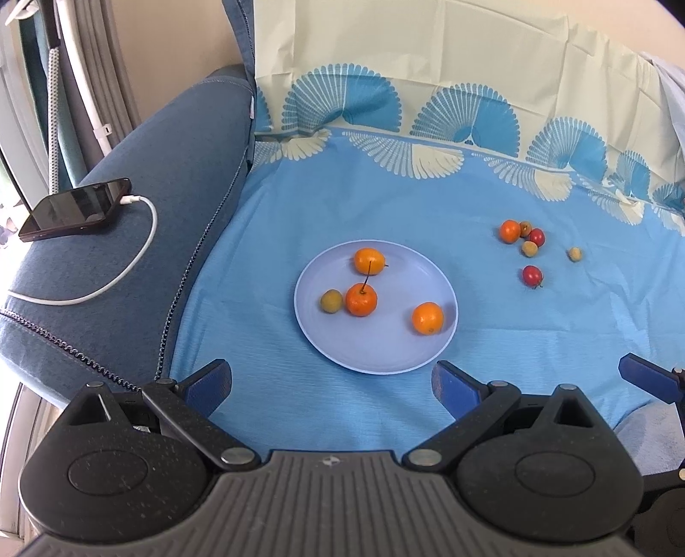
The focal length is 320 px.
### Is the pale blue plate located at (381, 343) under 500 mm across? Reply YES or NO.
YES

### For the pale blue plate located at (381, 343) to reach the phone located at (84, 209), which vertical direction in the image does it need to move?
up

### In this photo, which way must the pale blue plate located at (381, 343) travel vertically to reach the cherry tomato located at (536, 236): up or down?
up

